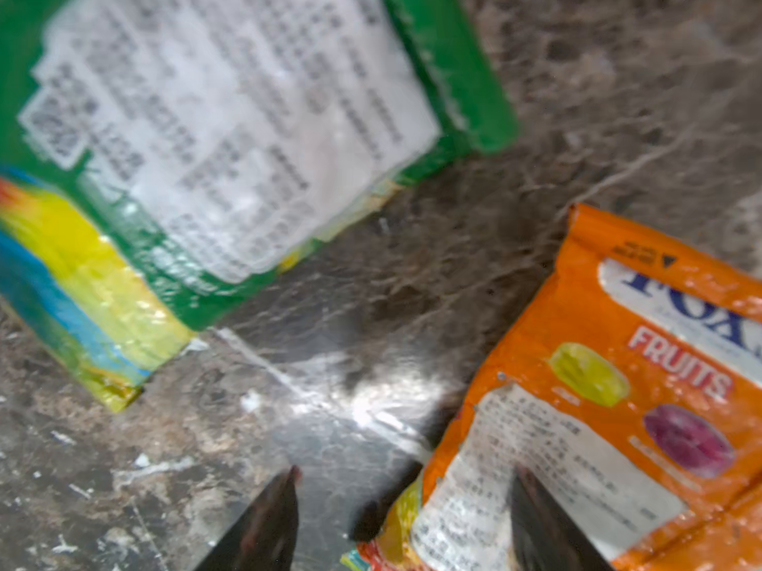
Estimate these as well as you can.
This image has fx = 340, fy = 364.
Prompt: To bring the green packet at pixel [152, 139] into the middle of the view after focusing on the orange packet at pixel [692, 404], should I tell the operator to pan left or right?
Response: left

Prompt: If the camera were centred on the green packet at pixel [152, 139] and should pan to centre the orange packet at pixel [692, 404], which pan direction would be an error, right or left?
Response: left

